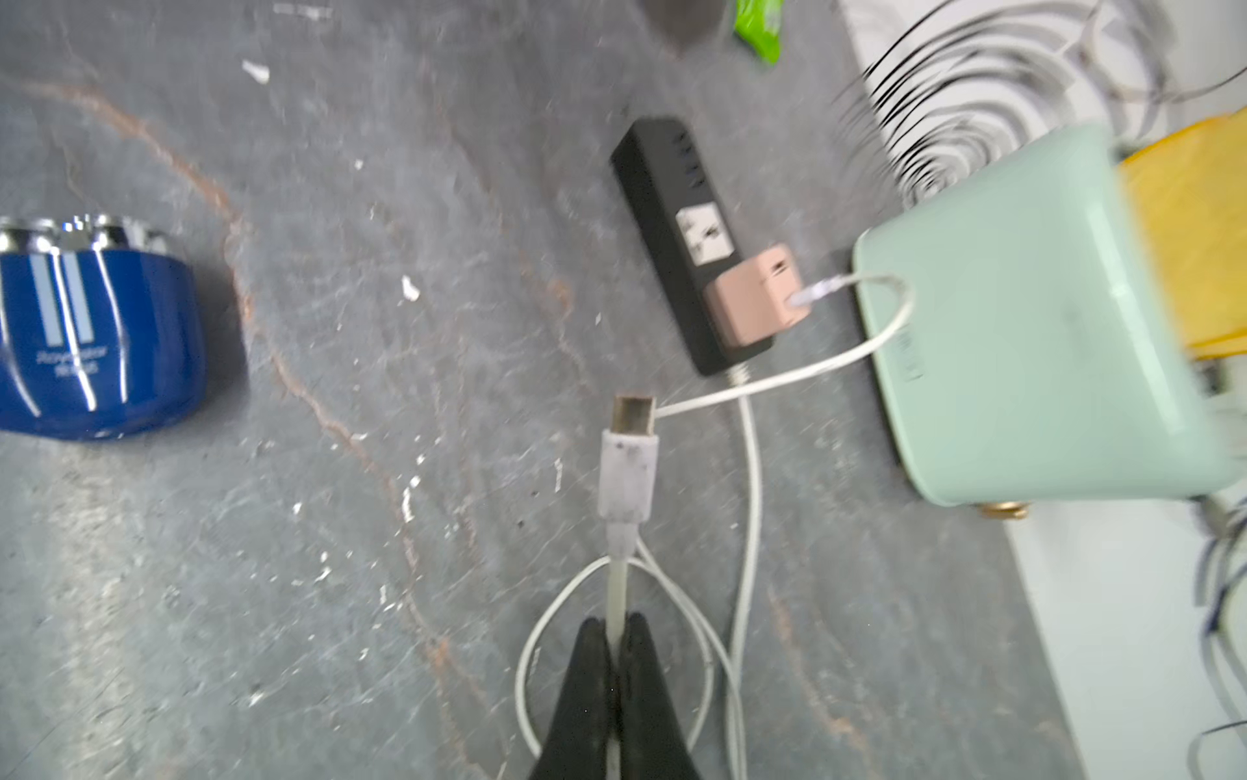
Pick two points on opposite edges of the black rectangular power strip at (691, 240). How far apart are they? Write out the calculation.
Actual span ≈ 5.3 cm
Edges: (651, 257), (726, 226)
Span in pixels = sqrt((726 - 651)^2 + (257 - 226)^2) = 81 px
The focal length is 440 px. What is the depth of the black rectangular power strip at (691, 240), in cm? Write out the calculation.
Depth = focal length * actual span / span in pixels = 440 * 5.3 / 81 = 28.8 cm
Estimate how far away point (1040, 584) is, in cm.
44.9
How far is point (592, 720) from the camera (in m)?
0.07
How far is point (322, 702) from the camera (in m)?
0.17
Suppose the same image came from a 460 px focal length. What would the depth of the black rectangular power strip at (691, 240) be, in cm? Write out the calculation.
Depth = focal length * actual span / span in pixels = 460 * 5.3 / 81 = 30.1 cm
